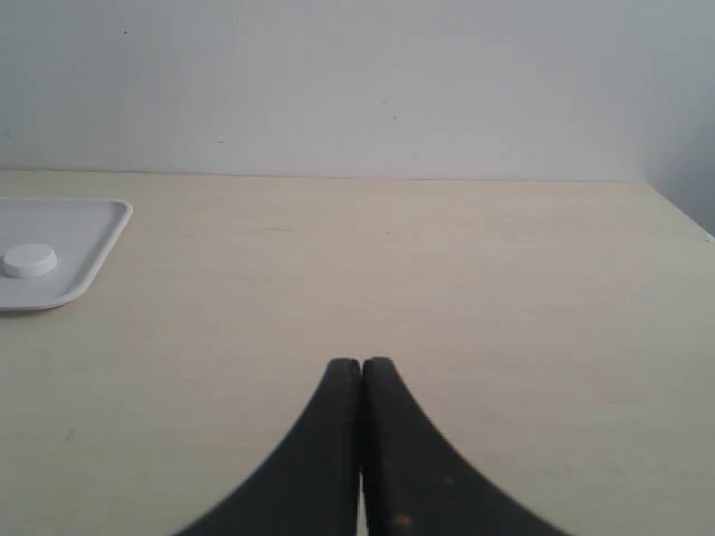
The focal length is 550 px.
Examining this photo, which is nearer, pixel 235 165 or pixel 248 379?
pixel 248 379

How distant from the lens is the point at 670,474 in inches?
13.20

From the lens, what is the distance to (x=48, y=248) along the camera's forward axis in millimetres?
502

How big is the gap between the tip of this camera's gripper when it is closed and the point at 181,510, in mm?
232

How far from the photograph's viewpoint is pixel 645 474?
1.098 ft

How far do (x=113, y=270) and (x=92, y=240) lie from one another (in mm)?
61

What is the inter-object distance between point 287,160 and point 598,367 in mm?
431

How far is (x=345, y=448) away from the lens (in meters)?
0.08

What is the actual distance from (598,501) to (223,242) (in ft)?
1.26

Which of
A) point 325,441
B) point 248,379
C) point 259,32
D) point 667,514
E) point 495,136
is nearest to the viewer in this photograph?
point 325,441

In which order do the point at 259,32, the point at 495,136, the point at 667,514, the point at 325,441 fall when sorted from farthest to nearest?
the point at 495,136 > the point at 259,32 > the point at 667,514 > the point at 325,441

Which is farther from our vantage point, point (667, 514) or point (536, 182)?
point (536, 182)

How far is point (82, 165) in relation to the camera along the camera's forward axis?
2.232 feet

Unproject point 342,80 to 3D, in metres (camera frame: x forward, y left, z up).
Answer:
(0.640, 0.015, 0.192)

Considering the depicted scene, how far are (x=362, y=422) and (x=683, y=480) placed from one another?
321mm

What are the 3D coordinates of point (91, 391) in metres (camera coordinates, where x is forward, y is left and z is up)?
(0.370, 0.176, -0.096)

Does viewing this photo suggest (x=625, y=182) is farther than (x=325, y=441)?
Yes

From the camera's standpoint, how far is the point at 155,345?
41.2 cm

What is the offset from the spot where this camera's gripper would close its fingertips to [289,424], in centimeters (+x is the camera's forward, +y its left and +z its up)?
(23.4, 4.4, -8.0)

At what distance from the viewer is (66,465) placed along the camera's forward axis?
321 mm

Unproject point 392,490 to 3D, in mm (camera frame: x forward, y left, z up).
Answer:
(70, -5, -31)

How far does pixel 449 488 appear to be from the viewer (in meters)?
0.07

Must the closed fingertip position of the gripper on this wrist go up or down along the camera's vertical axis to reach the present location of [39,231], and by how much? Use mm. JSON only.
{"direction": "up", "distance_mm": 48}

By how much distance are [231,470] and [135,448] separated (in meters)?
0.06

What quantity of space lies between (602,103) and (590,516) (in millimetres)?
512

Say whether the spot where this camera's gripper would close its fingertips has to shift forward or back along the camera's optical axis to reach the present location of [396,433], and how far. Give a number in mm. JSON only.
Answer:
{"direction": "back", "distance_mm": 35}

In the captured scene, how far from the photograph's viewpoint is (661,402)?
15.23 inches
